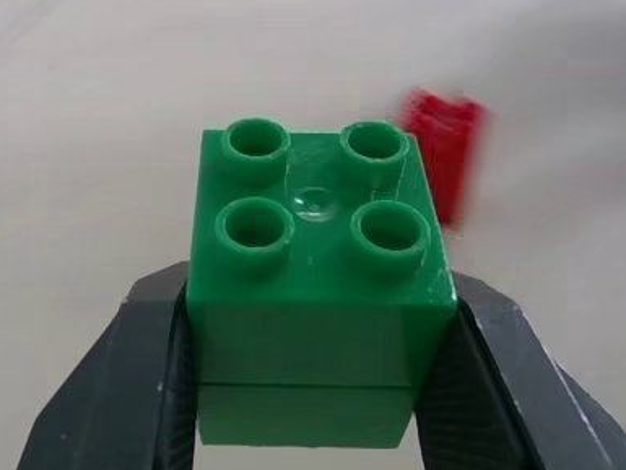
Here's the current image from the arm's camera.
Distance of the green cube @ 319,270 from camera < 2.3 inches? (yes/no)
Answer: No
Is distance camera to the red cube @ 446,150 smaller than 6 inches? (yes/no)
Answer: No
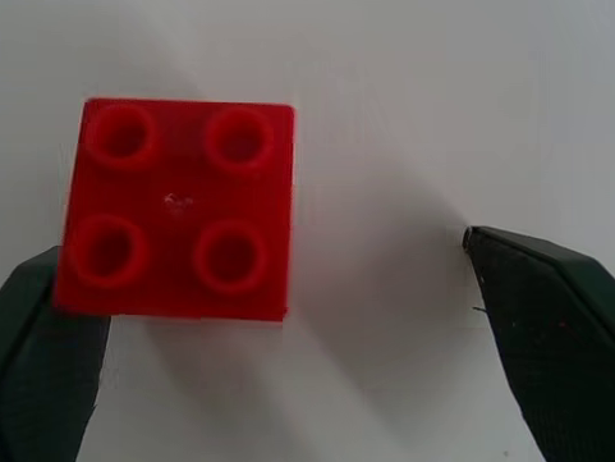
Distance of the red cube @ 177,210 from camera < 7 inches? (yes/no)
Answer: Yes
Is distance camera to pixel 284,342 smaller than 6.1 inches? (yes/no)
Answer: Yes
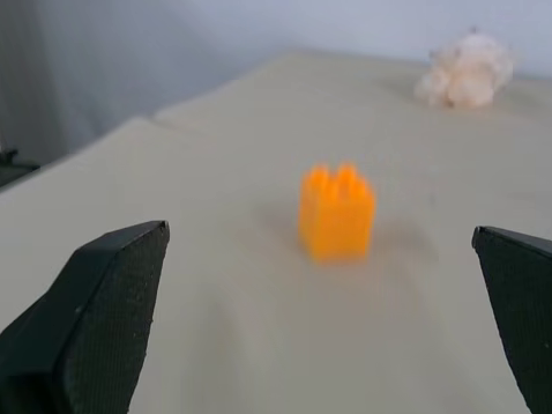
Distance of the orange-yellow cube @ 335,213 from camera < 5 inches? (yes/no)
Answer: No
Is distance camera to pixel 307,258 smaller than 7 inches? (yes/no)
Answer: No
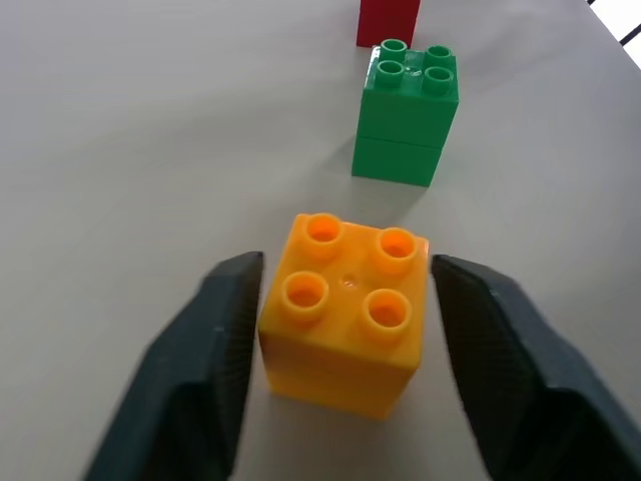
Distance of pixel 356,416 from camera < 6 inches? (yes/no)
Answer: Yes
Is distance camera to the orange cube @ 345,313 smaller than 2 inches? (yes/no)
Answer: No
